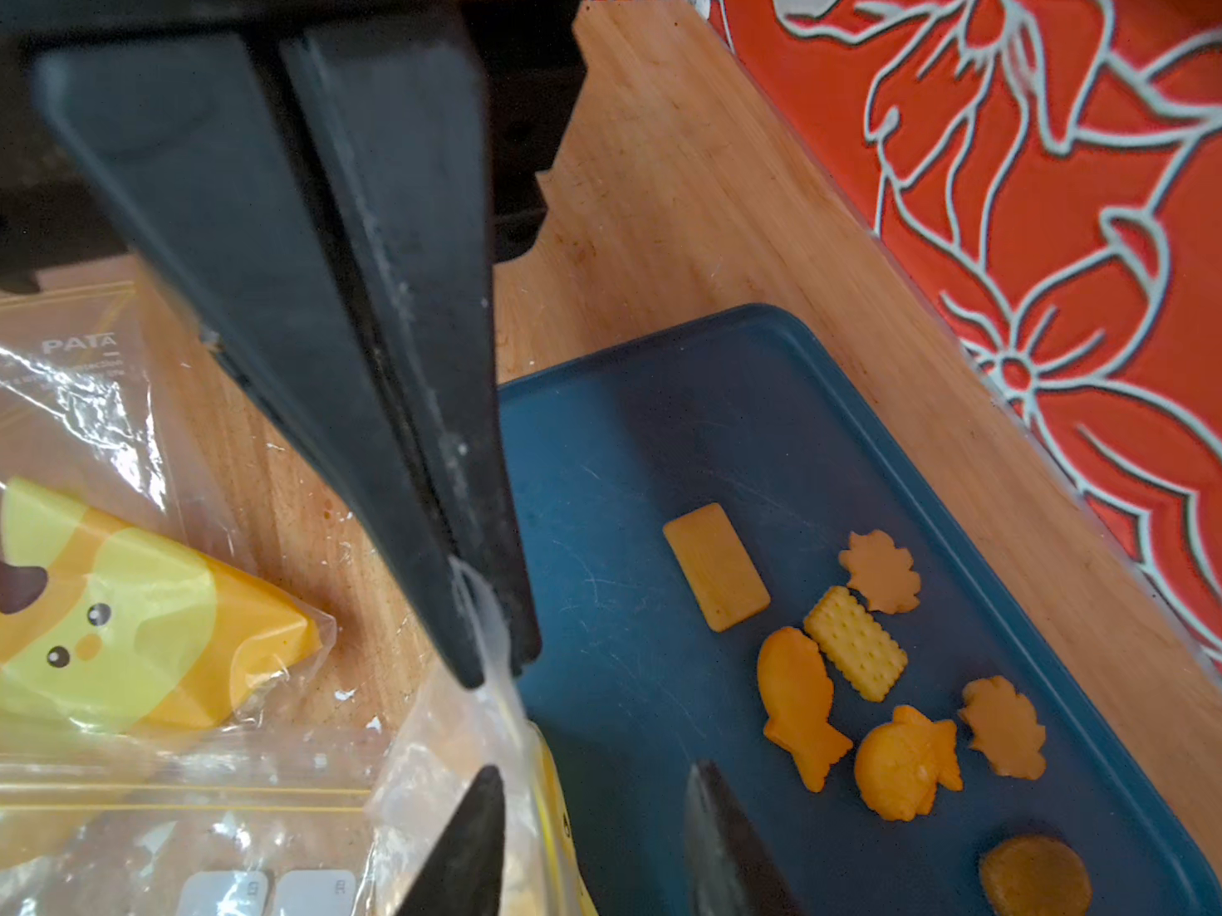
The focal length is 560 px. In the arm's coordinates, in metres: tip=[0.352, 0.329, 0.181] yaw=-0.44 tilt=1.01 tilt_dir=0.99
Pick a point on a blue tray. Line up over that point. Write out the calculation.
Blue tray: at (723, 412)
Where the gripper would land: (517, 813)
Error right in the image ≈ 0.108 m
Error up in the image ≈ 0.199 m
Image right, in the arm's axes = (cos(yaw), sin(yaw)) = (cos(-0.44), sin(-0.44)) = (0.905, -0.426)
Image up, in the arm's axes = (-sin(yaw), cos(yaw)) = (0.426, 0.905)
Move = error right × image right + error up × image up = 0.108 × (0.905, -0.426) + 0.199 × (0.426, 0.905) = (0.183, 0.134) m
New position = tip + move = (0.352, 0.329) + (0.183, 0.134) = (0.535, 0.463) m
Distance to move = √(0.183² + 0.134²) = 0.227 m
Lined up before the move (within 0.02 m)? 0.227 ≥ 0.02, so no
